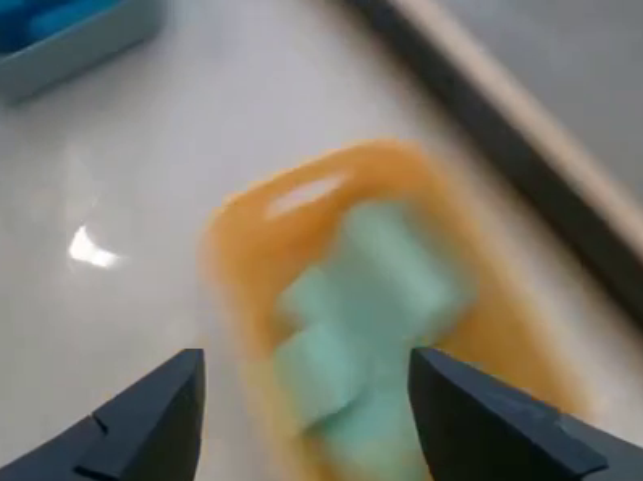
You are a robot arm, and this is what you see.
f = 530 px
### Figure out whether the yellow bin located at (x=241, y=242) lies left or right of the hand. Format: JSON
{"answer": "left"}

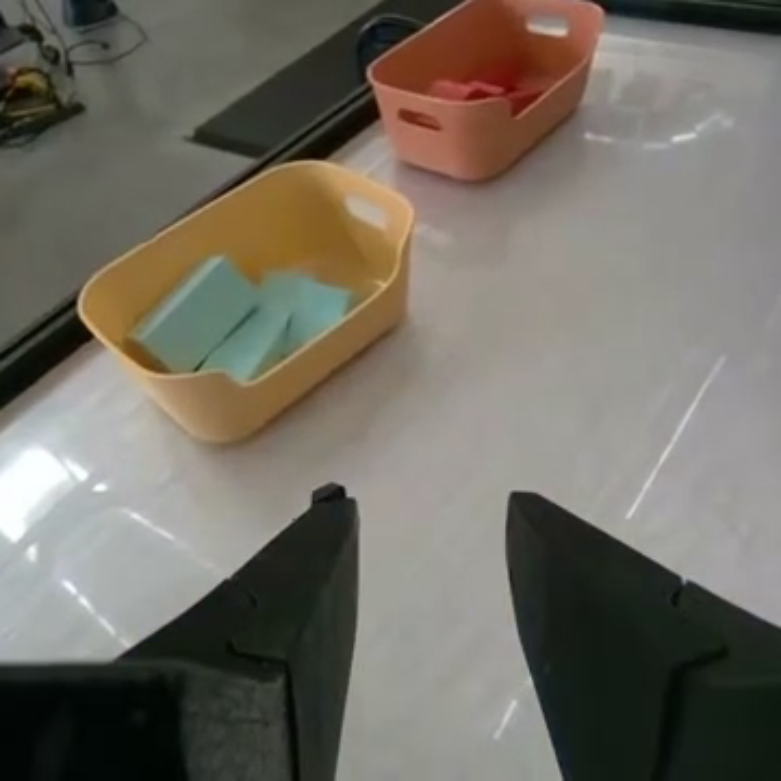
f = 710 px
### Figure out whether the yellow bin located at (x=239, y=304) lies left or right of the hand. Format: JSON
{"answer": "left"}

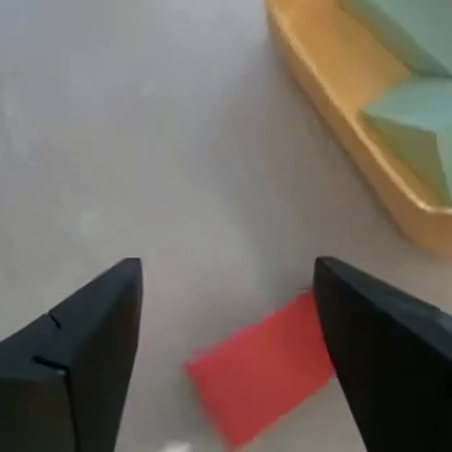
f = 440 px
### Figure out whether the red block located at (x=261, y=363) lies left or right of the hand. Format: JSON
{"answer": "right"}

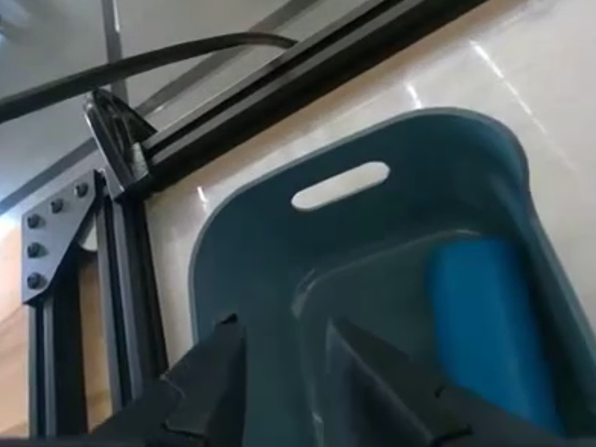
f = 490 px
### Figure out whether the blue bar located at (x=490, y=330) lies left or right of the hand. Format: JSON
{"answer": "right"}

